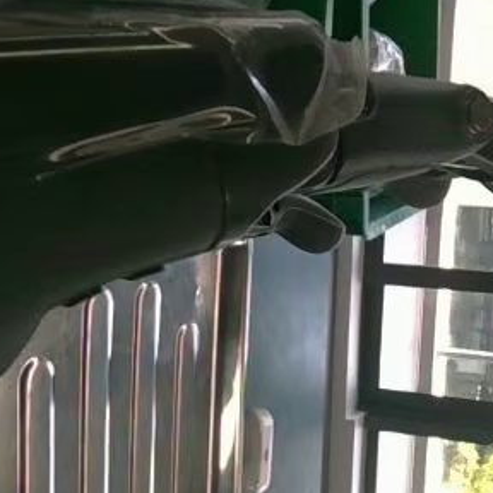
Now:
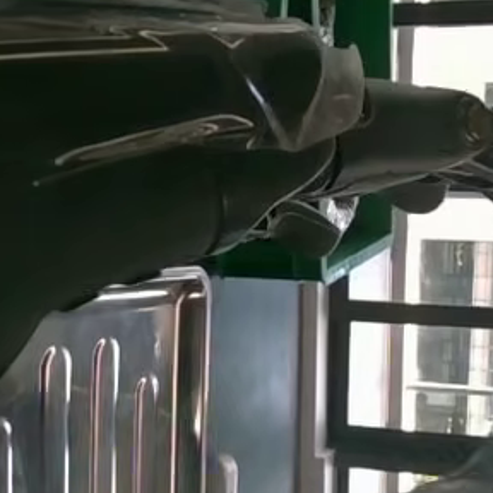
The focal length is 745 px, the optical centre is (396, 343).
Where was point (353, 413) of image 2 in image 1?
[384, 377]
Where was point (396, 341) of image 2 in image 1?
[429, 306]
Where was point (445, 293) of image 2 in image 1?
[480, 260]
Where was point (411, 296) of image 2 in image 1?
[446, 262]
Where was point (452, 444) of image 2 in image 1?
[481, 411]
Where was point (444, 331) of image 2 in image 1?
[476, 298]
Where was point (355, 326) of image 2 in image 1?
[388, 289]
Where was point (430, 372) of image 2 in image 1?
[462, 338]
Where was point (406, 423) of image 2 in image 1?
[436, 389]
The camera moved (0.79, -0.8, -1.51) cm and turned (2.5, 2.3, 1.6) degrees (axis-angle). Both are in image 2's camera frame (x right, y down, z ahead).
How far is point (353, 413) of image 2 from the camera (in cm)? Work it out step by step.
Same point in image 1: (384, 377)
Lens distortion: small
Without the rotation = (384, 377) rotated by (-2.5, -2.3, -1.6) degrees = (355, 410)
Shift in y = 410 - 413 = -3 px, too small to triangulate
Estimated depth ≈ 332.8 cm
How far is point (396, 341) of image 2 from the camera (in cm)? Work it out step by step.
Same point in image 1: (429, 306)
Lens distortion: small
Without the rotation = (429, 306) rotated by (-2.5, -2.3, -1.6) degrees = (398, 338)
Shift in y = 338 - 341 = -3 px, too small to triangulate
Estimated depth ≈ 322.8 cm
